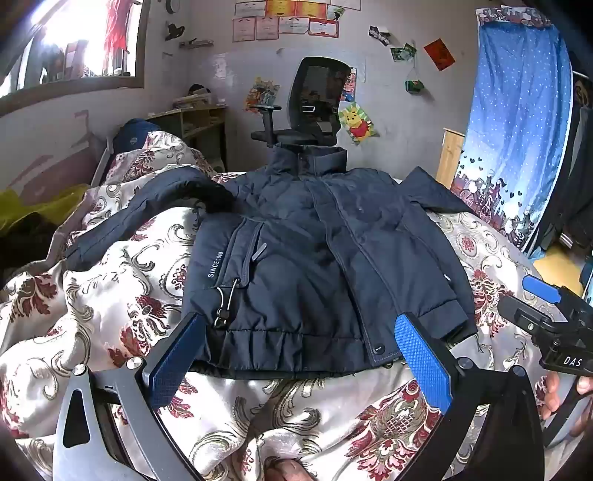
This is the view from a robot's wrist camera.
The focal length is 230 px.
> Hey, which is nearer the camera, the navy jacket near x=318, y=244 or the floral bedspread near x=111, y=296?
The floral bedspread
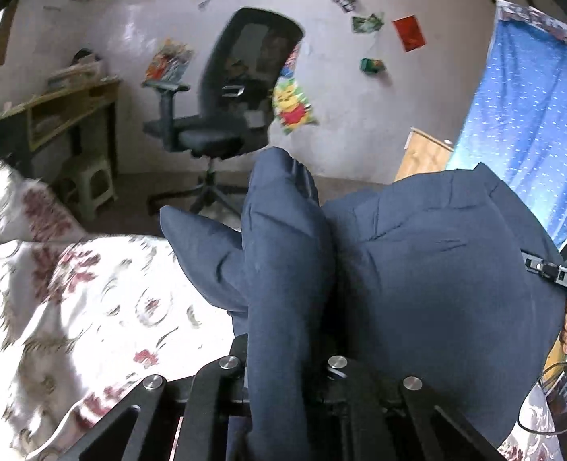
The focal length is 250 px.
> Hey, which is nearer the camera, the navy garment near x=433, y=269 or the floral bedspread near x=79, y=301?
The navy garment
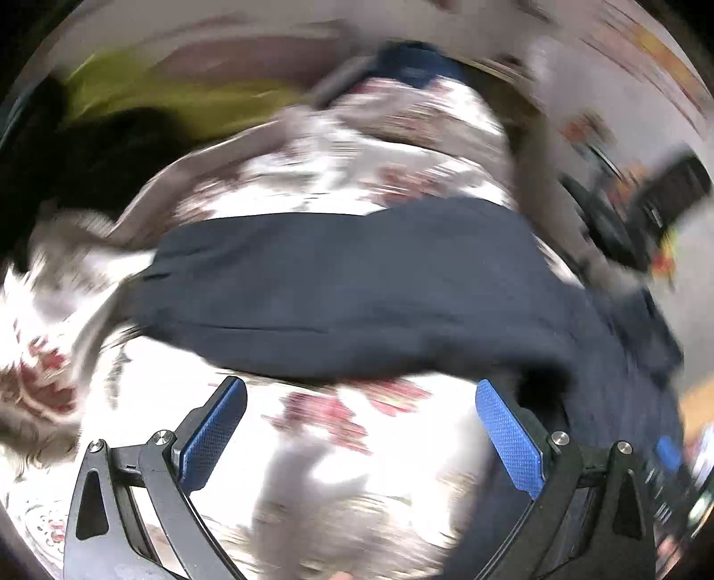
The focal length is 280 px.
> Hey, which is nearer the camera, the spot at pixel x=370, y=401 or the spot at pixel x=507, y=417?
The spot at pixel x=507, y=417
